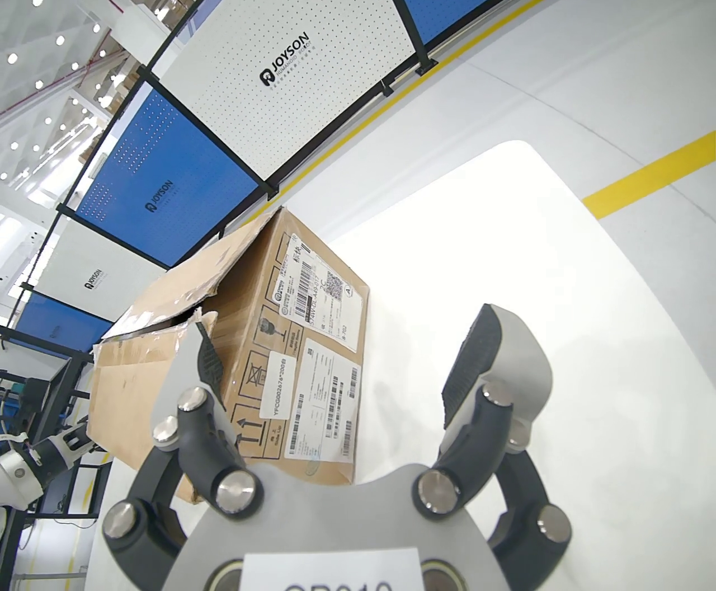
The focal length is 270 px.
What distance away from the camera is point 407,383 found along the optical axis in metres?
0.276

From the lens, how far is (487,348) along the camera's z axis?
85 millimetres

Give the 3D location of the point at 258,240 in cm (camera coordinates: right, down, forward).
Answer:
(-8.5, -4.9, 24.3)

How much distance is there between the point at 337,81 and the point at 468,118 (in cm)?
111.7

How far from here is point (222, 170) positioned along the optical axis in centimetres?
211.4

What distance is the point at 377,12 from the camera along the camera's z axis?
1.531 meters

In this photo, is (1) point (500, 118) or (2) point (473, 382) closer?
(2) point (473, 382)

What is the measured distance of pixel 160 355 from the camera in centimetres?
22.7

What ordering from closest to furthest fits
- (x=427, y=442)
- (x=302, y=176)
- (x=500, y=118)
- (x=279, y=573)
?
1. (x=279, y=573)
2. (x=427, y=442)
3. (x=500, y=118)
4. (x=302, y=176)

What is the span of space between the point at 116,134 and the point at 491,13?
8.483 feet

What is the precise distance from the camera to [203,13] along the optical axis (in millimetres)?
1389

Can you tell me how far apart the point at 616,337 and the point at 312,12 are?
221.5 centimetres

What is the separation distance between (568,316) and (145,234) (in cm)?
307.2

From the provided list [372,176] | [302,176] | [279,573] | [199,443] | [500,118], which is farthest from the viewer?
[302,176]

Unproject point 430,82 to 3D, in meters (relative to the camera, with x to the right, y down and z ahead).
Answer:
(0.481, -1.281, 1.529)

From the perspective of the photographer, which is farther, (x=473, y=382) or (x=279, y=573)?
(x=473, y=382)

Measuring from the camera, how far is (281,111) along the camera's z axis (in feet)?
6.211

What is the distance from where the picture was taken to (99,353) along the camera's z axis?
1.112 ft

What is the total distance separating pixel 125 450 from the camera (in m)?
0.229

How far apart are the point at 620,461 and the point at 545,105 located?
1.325 meters

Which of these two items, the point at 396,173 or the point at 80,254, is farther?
the point at 80,254

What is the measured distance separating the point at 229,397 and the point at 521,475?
16.9 centimetres

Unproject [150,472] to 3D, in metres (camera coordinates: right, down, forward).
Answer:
(-0.056, 0.049, 0.072)
